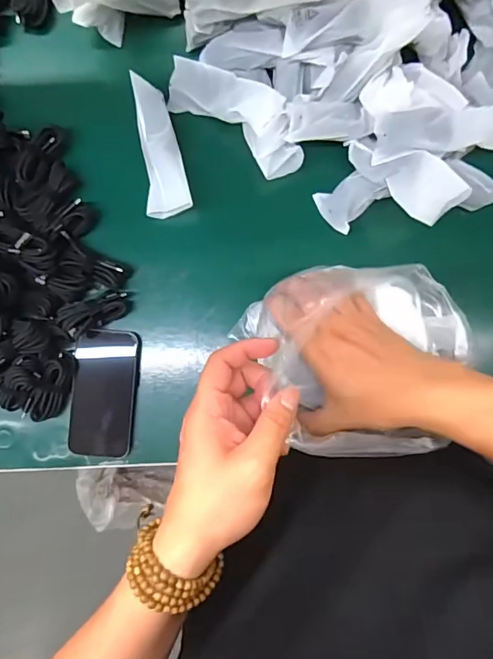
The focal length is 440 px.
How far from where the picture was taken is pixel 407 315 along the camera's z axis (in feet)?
1.177

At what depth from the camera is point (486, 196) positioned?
504 millimetres

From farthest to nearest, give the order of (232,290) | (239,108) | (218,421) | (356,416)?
(232,290)
(239,108)
(356,416)
(218,421)

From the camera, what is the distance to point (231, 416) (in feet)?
0.929

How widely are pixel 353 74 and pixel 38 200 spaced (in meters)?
0.377

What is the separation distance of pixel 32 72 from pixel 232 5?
277 mm

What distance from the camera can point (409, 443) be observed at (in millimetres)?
315

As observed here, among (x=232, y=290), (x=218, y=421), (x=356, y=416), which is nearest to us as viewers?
(x=218, y=421)

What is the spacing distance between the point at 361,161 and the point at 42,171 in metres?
0.365

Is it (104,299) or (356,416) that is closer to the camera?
(356,416)

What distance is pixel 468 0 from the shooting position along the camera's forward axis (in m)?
0.504

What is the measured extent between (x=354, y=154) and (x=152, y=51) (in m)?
0.281

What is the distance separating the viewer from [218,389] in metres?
0.276

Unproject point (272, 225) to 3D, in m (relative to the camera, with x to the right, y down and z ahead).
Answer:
(0.033, -0.130, 0.551)

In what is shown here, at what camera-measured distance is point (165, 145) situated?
0.494 m

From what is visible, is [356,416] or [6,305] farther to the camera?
[6,305]

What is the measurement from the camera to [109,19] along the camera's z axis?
1.654ft

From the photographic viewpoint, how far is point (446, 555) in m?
0.260

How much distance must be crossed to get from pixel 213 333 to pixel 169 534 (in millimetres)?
290

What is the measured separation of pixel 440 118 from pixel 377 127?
0.064 meters

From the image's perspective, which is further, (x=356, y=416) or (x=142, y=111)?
(x=142, y=111)

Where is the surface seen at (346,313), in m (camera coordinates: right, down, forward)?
(0.079, -0.013, 0.347)

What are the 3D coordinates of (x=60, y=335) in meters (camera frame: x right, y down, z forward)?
(-0.212, 0.007, 0.498)
